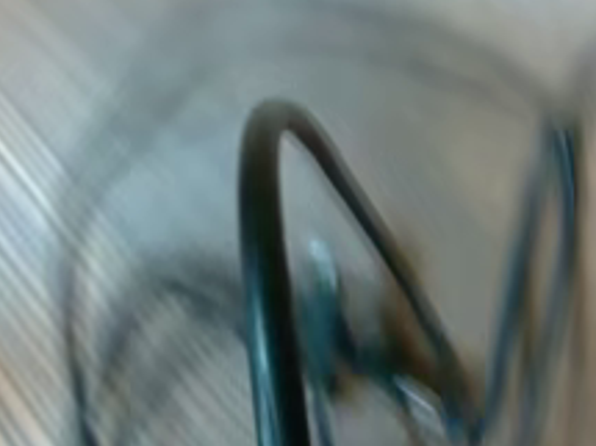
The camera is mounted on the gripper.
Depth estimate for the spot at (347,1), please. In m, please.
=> Depth: 0.248 meters.
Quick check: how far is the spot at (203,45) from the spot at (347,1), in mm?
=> 54 millimeters
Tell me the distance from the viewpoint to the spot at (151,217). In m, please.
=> 0.303 meters or so.
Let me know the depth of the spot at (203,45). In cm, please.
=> It's about 28.1 centimeters away.
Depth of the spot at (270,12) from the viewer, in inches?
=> That's 10.4 inches.
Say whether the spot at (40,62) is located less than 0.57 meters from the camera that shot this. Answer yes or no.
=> yes
